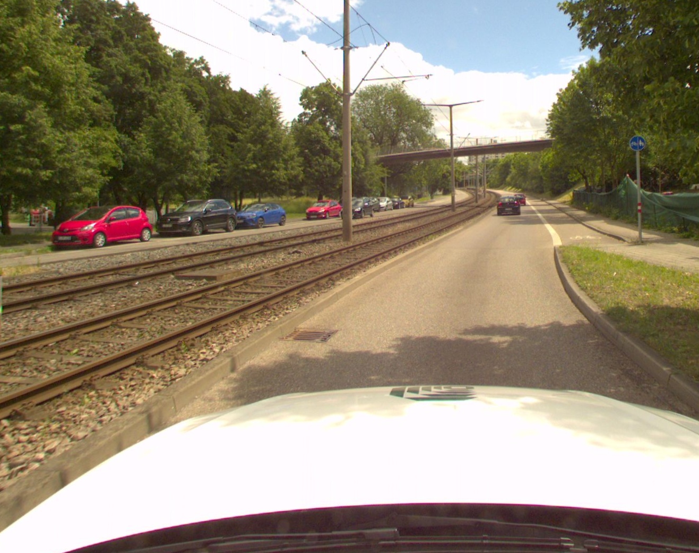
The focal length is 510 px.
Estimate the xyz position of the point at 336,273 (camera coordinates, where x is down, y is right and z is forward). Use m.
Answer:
(-0.10, -0.21, 11.26)

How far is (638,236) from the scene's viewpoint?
1477cm

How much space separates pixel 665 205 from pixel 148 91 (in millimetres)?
30230

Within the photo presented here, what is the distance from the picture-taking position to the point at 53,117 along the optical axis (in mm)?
19894

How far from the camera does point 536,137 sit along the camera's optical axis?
61.2 m

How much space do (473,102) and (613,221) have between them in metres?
26.9

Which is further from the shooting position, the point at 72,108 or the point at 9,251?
the point at 72,108

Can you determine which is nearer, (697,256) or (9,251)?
(697,256)

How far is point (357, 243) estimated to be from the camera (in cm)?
1901

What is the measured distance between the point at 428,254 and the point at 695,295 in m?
7.71

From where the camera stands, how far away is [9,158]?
18675mm

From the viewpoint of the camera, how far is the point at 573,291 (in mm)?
7296

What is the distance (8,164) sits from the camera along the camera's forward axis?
1870 centimetres

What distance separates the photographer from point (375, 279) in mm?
9408

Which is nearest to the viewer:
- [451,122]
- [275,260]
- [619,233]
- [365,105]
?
[275,260]

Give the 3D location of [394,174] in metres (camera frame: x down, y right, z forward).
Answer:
(-15.12, 7.01, 75.97)

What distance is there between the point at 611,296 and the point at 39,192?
69.2 ft

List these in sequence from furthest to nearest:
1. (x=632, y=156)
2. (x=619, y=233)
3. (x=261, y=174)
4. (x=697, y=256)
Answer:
1. (x=261, y=174)
2. (x=632, y=156)
3. (x=619, y=233)
4. (x=697, y=256)

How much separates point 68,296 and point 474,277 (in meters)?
6.94

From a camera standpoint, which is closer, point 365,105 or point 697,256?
point 697,256

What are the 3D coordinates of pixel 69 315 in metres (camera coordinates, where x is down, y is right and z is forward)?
(0.47, -3.91, 8.22)

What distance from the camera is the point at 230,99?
45558 millimetres

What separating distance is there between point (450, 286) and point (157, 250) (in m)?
10.7
